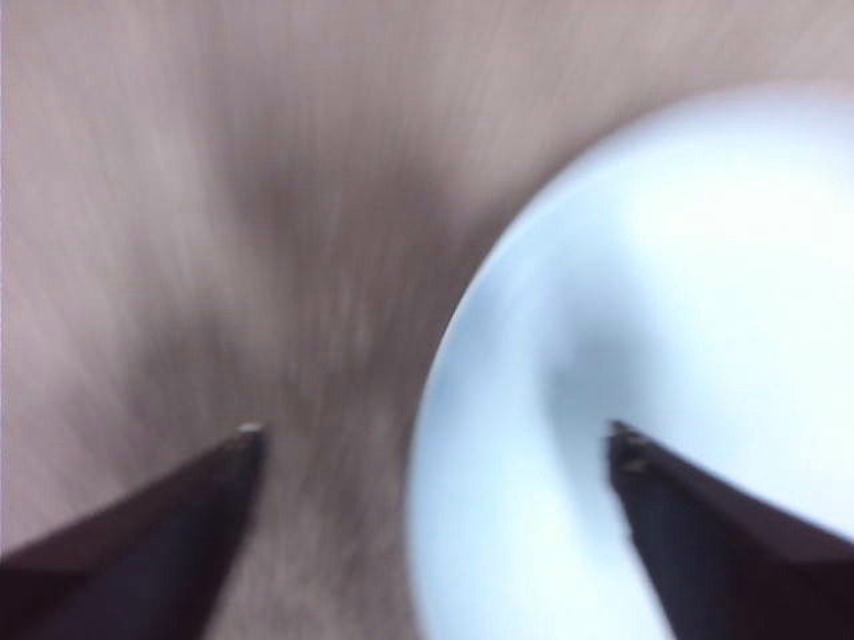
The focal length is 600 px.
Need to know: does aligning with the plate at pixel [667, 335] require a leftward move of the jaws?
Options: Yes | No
No
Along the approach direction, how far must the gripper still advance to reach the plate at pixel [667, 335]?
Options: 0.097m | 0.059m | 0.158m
0.059m
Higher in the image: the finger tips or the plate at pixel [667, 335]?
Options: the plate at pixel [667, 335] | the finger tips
the plate at pixel [667, 335]
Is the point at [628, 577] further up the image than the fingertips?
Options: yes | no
no
